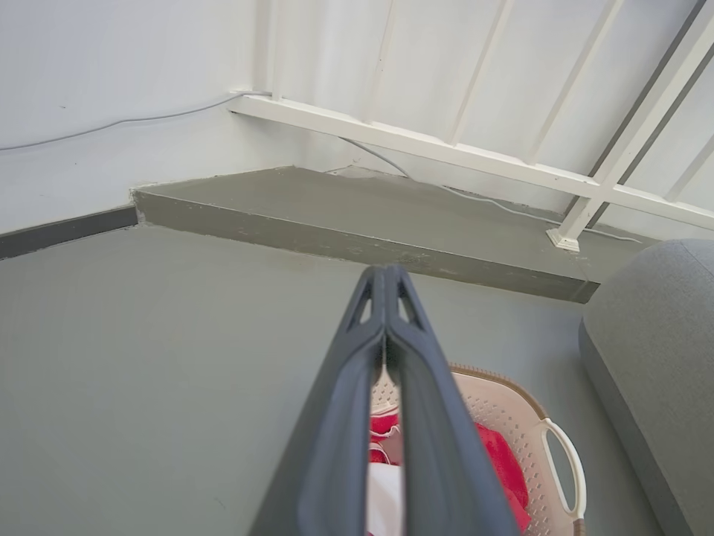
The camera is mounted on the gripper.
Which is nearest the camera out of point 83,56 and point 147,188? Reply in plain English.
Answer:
When point 83,56 and point 147,188 are compared by distance to the camera, the closer is point 83,56.
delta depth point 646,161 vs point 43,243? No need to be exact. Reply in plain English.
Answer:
The difference in camera distance, point 646,161 minus point 43,243, is 31 cm.
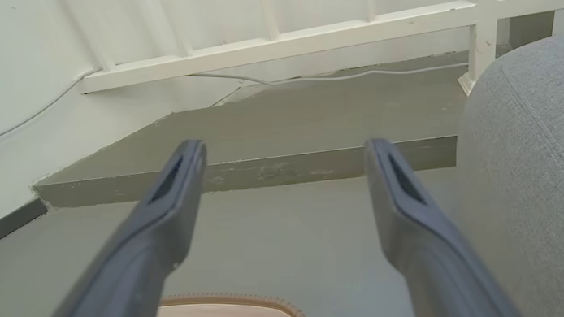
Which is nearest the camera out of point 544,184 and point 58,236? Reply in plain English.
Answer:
When point 544,184 and point 58,236 are compared by distance to the camera, the closer is point 544,184.
